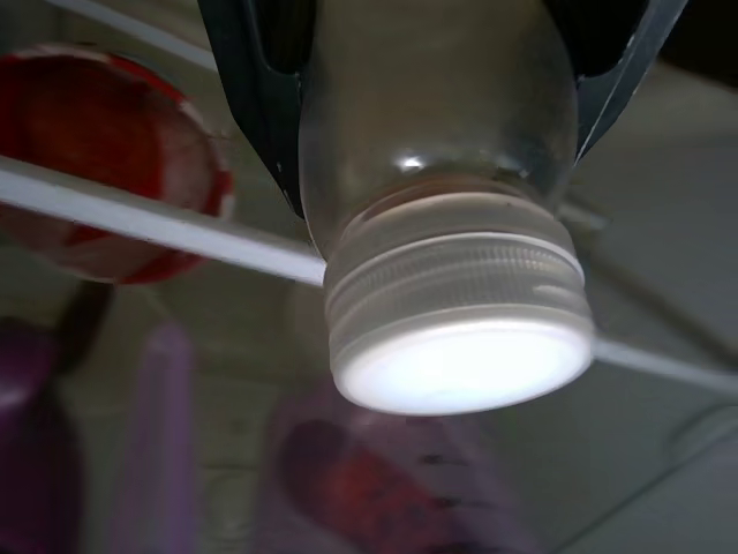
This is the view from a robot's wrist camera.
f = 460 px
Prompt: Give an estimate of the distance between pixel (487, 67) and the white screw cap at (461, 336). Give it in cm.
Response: 3.7 cm

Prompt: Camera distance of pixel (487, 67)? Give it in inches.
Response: 2.5 in

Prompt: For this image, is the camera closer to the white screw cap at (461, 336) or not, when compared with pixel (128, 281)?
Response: yes

